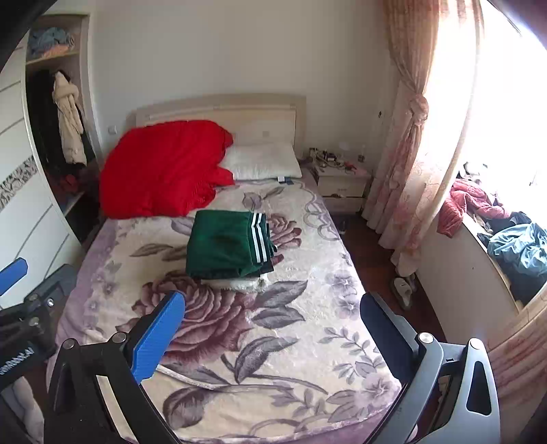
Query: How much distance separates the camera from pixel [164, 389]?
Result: 505 millimeters.
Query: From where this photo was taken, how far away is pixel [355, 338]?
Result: 719 millimeters.
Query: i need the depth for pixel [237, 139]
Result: 1722 millimeters.
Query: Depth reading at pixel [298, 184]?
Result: 1555 millimeters.
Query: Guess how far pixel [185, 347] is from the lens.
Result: 654 millimeters.
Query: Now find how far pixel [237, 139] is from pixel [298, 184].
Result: 713 millimeters.
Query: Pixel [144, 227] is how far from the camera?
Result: 1133 millimeters.
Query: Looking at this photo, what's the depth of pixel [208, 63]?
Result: 1293 millimeters.
